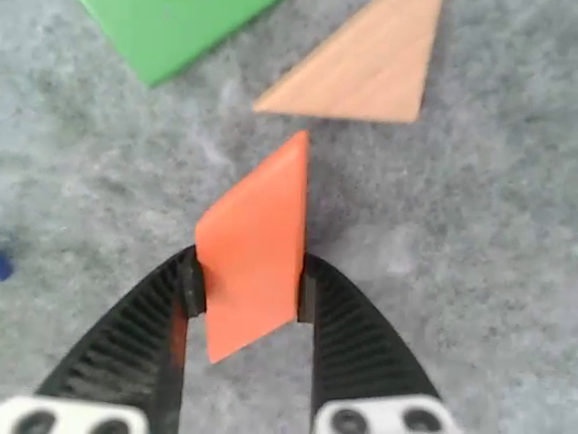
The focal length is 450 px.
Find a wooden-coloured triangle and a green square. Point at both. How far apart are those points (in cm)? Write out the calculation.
Wooden-coloured triangle: pixel (370, 63), depth ≈ 10.1 cm
Green square: pixel (171, 1), depth ≈ 9.6 cm
Difference in the image plane ≈ 4.5 cm
Depth difference = 10.1 - 9.6 = 0.5 cm
Straight-line distance = sqrt(difference in the image plane^2 + depth difference^2) = sqrt(4.5^2 + 0.5^2) = 4.5 cm
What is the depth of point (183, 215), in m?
0.128
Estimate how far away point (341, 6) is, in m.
0.102
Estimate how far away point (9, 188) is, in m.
0.126
